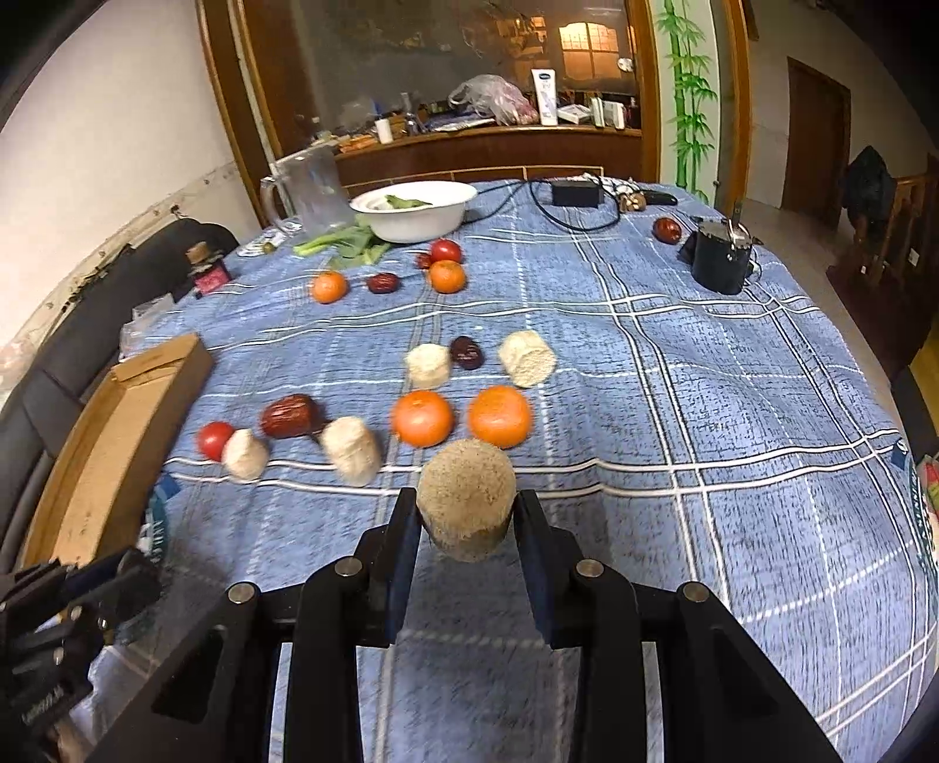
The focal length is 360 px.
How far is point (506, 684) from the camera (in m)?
0.112
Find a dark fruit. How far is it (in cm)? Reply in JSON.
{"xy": [464, 351], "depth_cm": 23.3}
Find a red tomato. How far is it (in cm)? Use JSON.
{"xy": [213, 435], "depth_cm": 20.1}
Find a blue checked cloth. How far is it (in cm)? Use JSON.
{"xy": [712, 438], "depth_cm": 17.1}
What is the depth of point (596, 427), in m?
0.189
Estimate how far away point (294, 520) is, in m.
0.179
